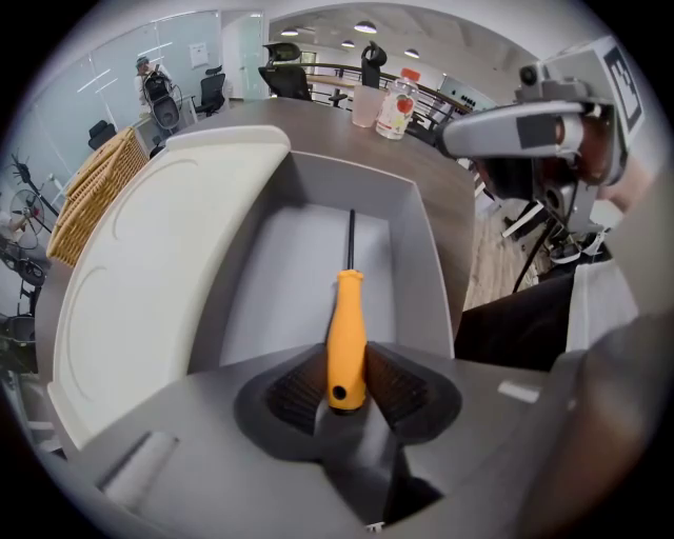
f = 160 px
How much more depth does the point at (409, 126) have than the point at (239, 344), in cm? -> ~69.2 centimetres.
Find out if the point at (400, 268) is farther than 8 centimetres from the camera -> Yes.
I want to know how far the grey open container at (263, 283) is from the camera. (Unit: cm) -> ~11.7 centimetres.
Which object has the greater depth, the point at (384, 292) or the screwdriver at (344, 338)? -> The point at (384, 292).
